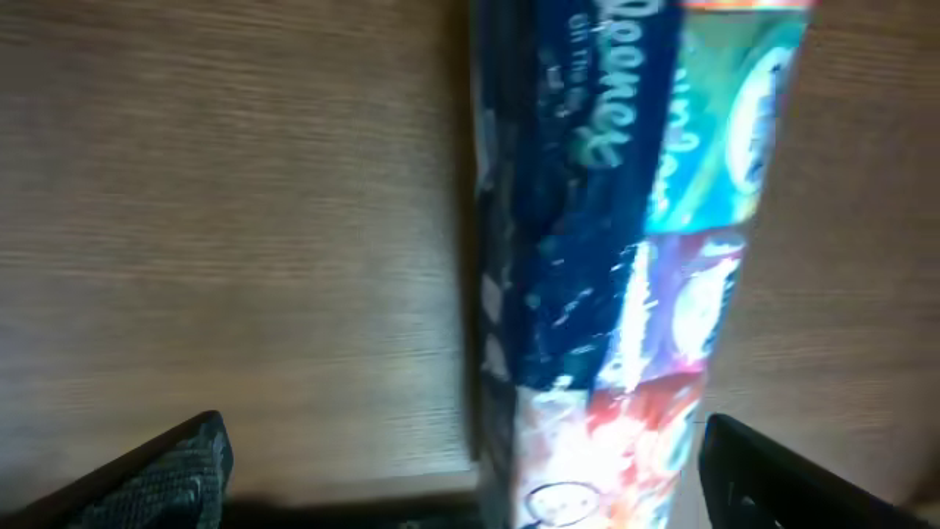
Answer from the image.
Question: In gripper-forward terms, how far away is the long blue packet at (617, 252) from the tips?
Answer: Roughly 4.4 cm ahead of the tips.

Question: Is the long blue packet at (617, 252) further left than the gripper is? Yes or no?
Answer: no

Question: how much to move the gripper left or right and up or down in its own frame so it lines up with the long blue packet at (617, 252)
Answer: It's 4.0 cm right and 2.2 cm up in the gripper's frame.

